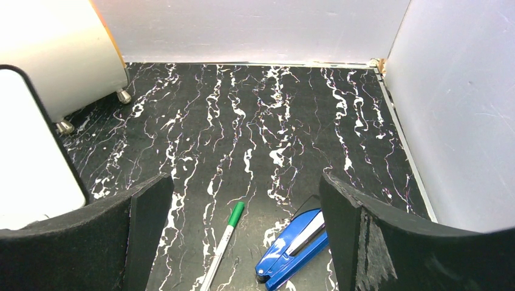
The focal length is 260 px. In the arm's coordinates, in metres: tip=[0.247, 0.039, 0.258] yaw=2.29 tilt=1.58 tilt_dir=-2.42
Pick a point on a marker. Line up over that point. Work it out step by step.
Marker: pixel (240, 205)
Spot straight below the gripper: (255, 288)
Error right in the picture ≈ -0.023 m
Error up in the picture ≈ 0.113 m
Picture right, in the arm's axes = (cos(yaw), sin(yaw)) = (cos(2.29), sin(2.29)) = (-0.659, 0.752)
Picture up, in the arm's axes = (-sin(yaw), cos(yaw)) = (-0.752, -0.659)
Move = error right × picture right + error up × picture up = -0.023 × (-0.659, 0.752) + 0.113 × (-0.752, -0.659) = (-0.070, -0.092) m
Target = tip + move = (0.247, 0.039) + (-0.070, -0.092) = (0.177, -0.053) m
Length of the move = √((-0.070)² + (-0.092)²) = 0.116 m
Lined up before moving (within 0.02 m)? 0.116 ≥ 0.02, so no
